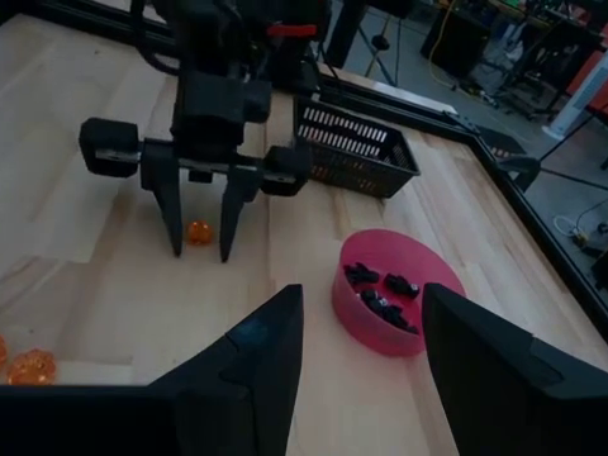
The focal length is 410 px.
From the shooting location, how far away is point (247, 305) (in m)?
0.332

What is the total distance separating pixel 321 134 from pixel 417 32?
475.6cm

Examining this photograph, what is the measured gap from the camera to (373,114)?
713 millimetres

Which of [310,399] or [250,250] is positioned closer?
[310,399]

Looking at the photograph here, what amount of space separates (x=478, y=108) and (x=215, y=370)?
4.031 meters

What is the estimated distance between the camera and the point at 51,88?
0.459 m

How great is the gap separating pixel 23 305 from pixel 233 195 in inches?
6.48

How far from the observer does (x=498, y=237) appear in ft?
1.785

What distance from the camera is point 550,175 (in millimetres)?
3155

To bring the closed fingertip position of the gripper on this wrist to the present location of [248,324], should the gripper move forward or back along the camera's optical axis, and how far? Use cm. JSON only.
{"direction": "back", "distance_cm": 2.8}

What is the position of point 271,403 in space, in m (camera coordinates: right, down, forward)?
(-0.005, 0.030, 0.072)

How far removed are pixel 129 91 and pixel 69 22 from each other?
0.177m

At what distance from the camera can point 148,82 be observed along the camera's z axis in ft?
1.761

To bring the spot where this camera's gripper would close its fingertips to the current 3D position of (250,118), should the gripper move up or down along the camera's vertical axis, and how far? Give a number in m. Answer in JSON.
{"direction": "up", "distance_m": 0.105}

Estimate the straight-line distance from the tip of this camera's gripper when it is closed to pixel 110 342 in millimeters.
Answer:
226

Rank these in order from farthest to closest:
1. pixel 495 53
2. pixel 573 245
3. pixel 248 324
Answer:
pixel 495 53, pixel 573 245, pixel 248 324

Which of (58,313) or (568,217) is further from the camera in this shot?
(568,217)

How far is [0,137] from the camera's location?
14.97 inches

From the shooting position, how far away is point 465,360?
7.8 centimetres

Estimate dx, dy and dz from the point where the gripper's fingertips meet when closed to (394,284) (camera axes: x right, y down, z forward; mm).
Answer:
(71, 35, 280)

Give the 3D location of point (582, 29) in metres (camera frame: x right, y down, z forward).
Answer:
(2.507, -1.788, 3.584)

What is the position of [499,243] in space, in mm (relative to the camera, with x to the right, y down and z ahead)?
(258, 21, 531)

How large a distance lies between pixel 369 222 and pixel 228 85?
229mm

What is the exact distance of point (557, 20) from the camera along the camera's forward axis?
357.8cm

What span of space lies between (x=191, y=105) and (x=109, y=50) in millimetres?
356

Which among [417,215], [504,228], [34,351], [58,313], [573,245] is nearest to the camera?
[34,351]
